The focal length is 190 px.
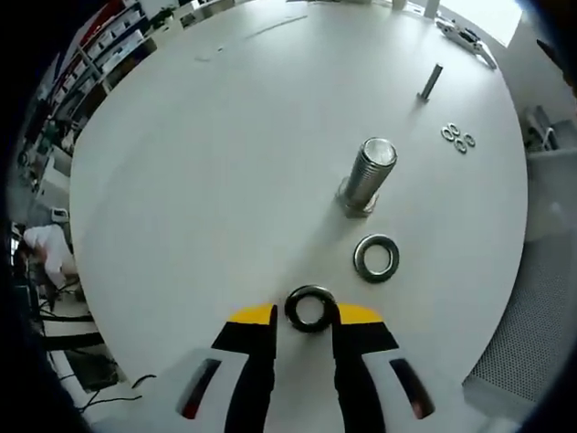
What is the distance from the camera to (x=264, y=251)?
0.473 ft

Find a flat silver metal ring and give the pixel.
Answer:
(376, 258)

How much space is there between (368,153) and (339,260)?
0.082 meters

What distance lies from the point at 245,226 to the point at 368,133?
14.1 centimetres

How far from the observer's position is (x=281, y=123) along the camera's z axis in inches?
6.93

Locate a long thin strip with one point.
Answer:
(287, 22)

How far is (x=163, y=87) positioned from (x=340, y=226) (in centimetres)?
40.2

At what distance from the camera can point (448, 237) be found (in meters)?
0.125

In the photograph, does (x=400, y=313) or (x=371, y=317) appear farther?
(x=400, y=313)

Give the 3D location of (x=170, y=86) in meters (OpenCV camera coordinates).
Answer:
(-0.227, -0.241, 0.247)

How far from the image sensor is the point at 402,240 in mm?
132

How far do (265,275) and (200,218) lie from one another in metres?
0.077

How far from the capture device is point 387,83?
18.1 cm

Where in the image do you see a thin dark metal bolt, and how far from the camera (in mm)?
(430,81), 138 mm

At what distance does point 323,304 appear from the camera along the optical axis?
128 millimetres

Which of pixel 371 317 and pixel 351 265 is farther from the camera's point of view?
pixel 351 265

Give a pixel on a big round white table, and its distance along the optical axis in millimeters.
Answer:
(206, 152), 179 millimeters

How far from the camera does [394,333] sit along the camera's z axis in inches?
4.43

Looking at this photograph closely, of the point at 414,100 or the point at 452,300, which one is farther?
the point at 414,100

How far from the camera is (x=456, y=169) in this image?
0.140 m

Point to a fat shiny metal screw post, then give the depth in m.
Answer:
[370,174], 0.090 m

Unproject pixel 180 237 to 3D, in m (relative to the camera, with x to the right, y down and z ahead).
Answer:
(-0.100, 0.018, 0.157)
